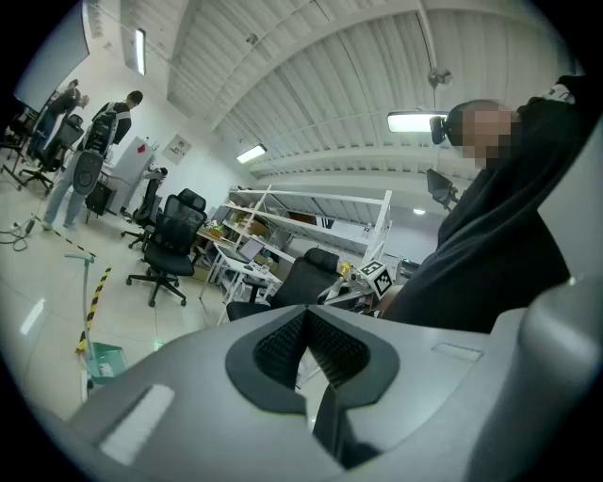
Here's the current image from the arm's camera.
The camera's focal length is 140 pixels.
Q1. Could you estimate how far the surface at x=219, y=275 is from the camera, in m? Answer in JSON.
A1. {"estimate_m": 2.21}

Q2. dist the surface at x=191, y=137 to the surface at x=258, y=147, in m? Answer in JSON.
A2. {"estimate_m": 2.02}

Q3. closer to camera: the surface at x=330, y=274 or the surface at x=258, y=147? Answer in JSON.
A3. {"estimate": "surface at x=330, y=274"}

